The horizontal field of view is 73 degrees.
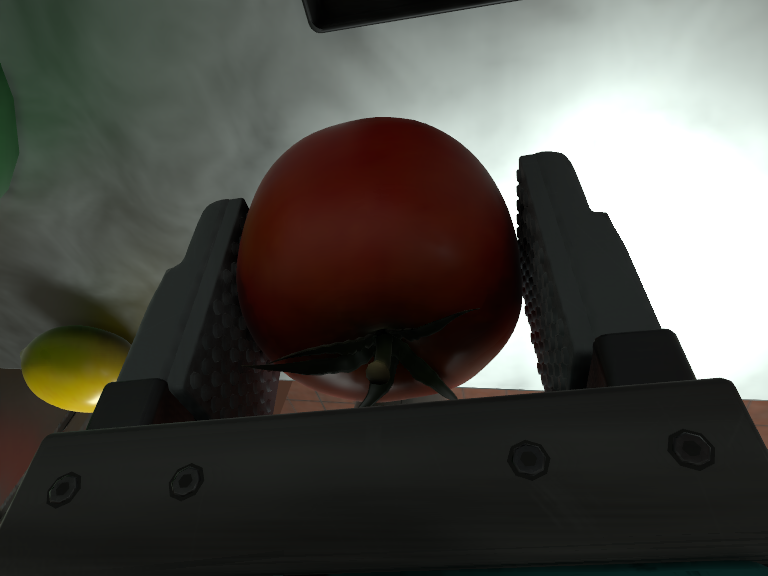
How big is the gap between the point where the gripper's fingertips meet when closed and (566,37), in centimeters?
10.8

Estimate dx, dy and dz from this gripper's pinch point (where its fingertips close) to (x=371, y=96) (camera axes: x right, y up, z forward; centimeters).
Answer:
(-0.7, 6.4, 7.7)

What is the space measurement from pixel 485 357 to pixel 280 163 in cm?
5.9

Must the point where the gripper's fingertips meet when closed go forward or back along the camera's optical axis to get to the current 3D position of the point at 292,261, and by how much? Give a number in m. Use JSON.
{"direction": "back", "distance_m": 0.037}

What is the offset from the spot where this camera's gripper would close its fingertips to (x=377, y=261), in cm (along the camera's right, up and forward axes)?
(-0.3, -0.8, -4.0)

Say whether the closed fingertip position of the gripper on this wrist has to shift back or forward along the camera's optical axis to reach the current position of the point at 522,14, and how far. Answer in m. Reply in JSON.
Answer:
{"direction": "forward", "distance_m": 0.046}

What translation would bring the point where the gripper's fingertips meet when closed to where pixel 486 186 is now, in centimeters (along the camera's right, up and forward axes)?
(1.9, 0.8, -2.7)

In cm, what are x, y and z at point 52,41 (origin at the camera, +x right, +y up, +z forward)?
(-14.0, 10.4, 21.9)

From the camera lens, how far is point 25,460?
1.029 metres

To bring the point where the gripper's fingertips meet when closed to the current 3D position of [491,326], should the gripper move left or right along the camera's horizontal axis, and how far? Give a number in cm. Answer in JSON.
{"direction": "right", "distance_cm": 2.0}

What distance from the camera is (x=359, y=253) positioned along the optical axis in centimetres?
9.1

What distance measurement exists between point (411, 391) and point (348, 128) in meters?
0.058

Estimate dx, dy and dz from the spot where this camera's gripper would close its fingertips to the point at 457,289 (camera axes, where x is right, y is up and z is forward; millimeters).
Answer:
(12, -13, -36)

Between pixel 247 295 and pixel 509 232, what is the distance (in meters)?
0.054

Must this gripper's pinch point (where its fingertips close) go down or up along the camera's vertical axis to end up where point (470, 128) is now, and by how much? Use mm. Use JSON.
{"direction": "up", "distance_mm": 52}

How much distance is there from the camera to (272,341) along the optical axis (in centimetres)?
10.5

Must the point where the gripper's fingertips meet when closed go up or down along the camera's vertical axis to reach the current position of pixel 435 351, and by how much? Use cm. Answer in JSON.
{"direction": "down", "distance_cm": 2.6}

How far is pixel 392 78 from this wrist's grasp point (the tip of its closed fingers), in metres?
0.098

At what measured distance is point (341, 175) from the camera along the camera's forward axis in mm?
95

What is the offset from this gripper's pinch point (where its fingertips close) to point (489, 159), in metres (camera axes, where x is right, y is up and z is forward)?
(0.043, 0.041, 0.087)
